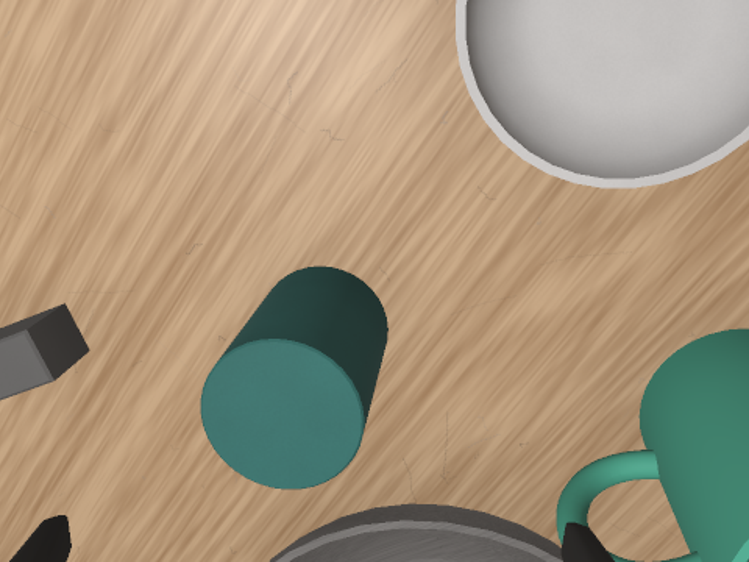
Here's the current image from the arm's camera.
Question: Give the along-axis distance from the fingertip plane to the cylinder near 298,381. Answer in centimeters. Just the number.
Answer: 10.9

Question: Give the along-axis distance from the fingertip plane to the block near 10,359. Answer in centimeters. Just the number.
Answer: 16.9

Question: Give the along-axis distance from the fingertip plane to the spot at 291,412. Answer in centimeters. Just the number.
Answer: 10.9

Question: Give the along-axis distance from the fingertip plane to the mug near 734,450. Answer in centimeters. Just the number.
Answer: 9.3

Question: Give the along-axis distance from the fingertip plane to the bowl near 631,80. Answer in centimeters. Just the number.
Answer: 16.9

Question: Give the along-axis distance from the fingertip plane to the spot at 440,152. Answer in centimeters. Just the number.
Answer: 18.1

